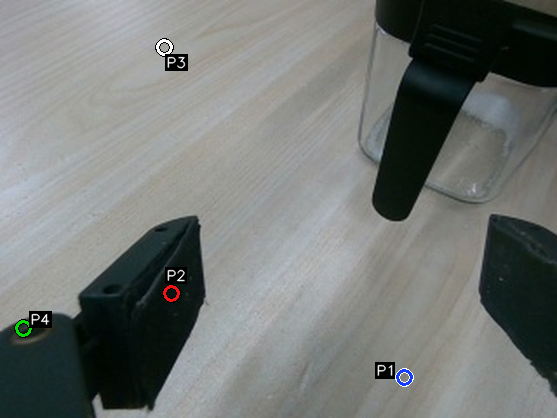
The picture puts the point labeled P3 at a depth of 244 mm.
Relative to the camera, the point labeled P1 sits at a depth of 126 mm.
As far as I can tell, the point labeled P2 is 78 mm from the camera.
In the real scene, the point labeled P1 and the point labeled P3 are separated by 229 mm, point to point.
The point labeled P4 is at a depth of 66 mm.
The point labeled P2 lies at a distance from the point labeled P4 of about 24 mm.
